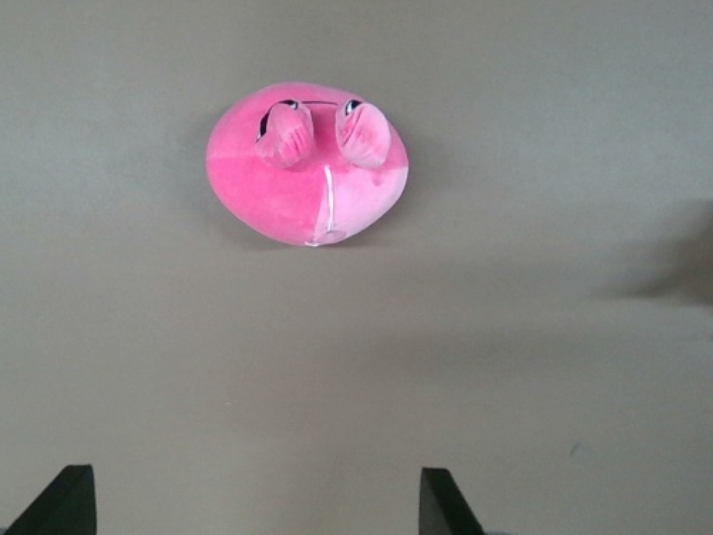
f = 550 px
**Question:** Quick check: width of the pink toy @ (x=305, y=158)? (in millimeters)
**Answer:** 159 millimeters

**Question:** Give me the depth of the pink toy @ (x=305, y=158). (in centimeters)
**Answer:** 45.5 centimeters

